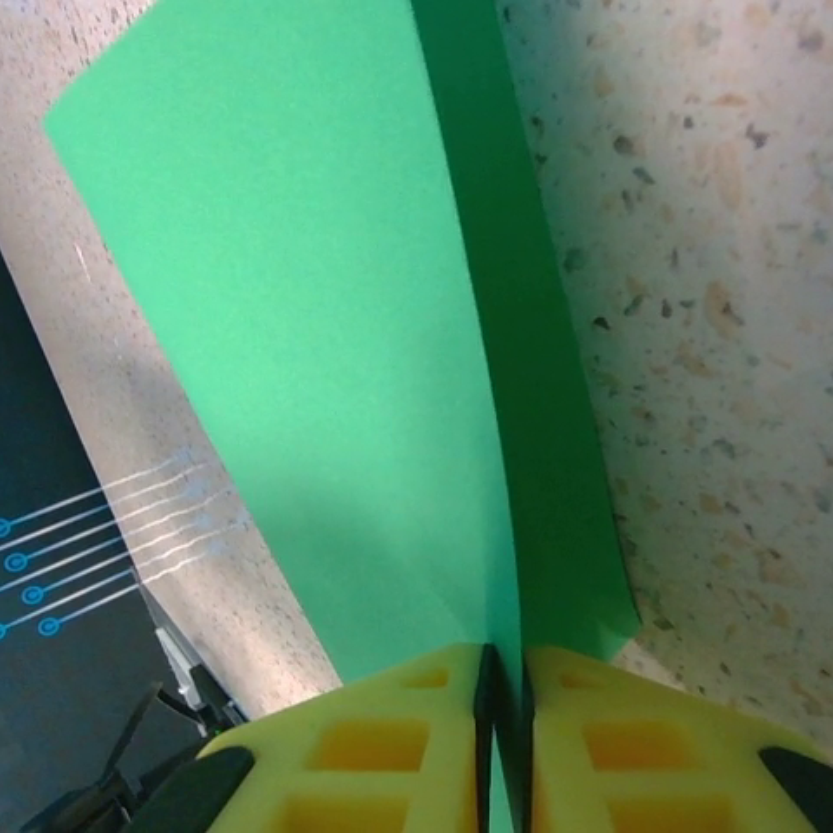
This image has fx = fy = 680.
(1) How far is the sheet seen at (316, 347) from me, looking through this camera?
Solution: 112 millimetres.
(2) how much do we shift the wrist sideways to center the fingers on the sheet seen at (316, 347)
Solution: Left: 31 millimetres.
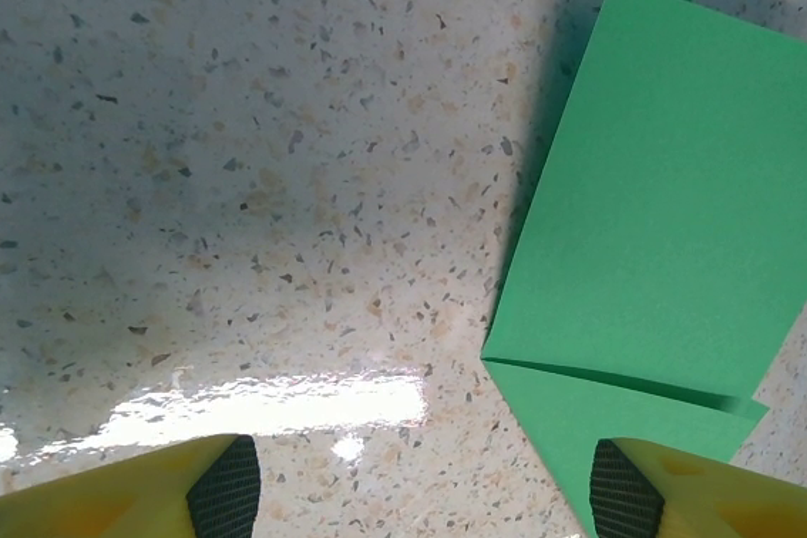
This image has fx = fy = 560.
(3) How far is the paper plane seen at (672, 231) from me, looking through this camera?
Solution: 149 millimetres.
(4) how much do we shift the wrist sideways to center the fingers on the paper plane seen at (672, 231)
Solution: Right: 66 millimetres.
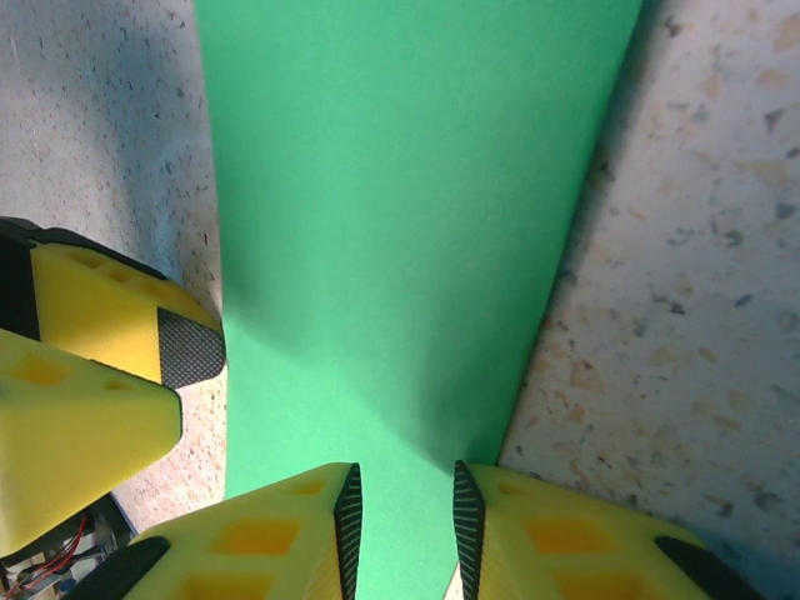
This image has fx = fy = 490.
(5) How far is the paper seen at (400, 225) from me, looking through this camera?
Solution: 88 millimetres.
